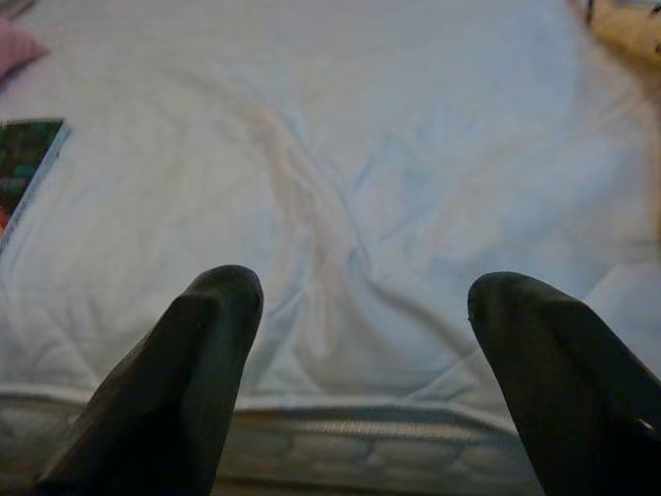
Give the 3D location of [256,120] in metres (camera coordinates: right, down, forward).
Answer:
(-0.079, -0.127, 0.412)

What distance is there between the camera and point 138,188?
374 mm

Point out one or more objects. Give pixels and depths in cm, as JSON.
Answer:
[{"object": "creased white sheet", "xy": [341, 208], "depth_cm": 32.5}]

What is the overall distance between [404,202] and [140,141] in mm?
276

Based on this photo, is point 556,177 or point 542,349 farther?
point 556,177

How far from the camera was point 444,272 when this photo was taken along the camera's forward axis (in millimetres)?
284

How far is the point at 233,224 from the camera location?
334mm

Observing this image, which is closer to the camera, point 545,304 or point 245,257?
point 545,304

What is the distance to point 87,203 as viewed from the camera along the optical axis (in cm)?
37.1

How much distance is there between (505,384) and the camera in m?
0.088

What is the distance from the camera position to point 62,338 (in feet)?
1.046

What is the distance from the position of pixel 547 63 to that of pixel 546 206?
0.191 meters

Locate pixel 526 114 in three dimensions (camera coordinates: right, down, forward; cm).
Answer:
(16.4, -11.8, 36.3)

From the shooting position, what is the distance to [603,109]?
1.147 ft

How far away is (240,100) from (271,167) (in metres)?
0.122

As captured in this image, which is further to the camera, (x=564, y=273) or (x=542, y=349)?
(x=564, y=273)

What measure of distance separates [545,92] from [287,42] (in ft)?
1.004

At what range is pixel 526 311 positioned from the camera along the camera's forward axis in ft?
0.267
